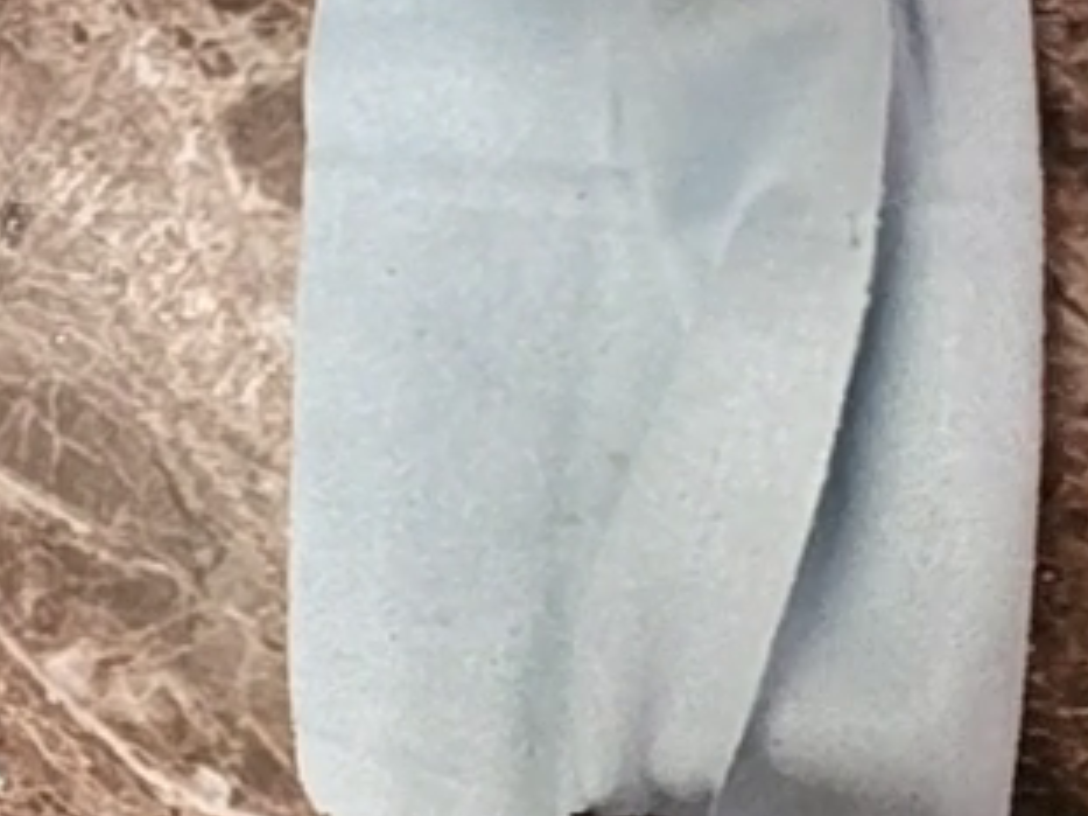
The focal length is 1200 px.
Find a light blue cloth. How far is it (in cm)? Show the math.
Position in the image: (673, 327)
Endpoints: (305, 228), (1039, 249)
Span in pixels = √((1039 − 305)² + (249 − 228)²) = 734 px
Actual span ≈ 7.1 cm
Distance from the camera = focal length × actual span ÷ span in pixels = 1200 × 7.1 ÷ 734 = 11.6 cm
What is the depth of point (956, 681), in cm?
10.6
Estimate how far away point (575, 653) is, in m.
0.112
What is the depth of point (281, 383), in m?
0.118
